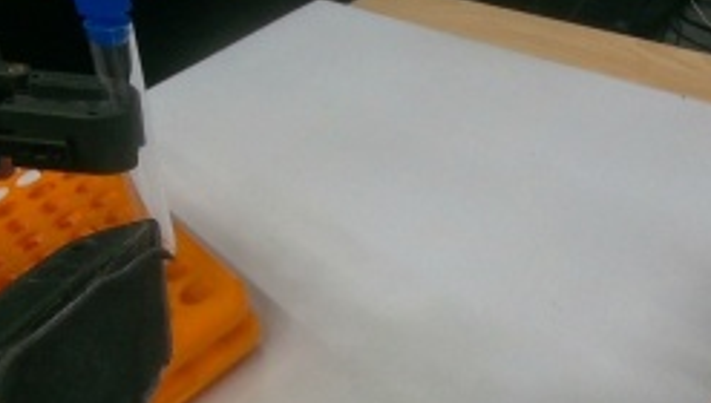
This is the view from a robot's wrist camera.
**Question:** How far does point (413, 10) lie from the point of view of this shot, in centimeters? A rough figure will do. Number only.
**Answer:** 66

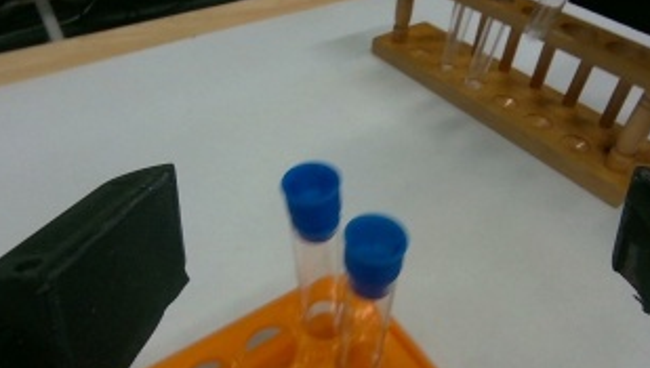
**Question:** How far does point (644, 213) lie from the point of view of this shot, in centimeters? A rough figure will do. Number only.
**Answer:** 7

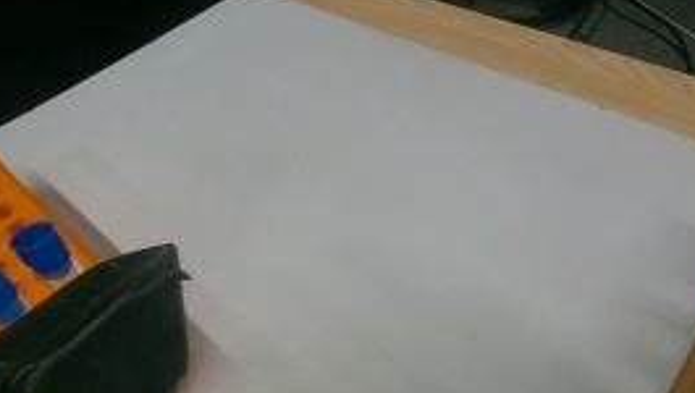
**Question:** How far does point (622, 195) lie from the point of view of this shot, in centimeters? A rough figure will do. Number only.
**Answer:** 33

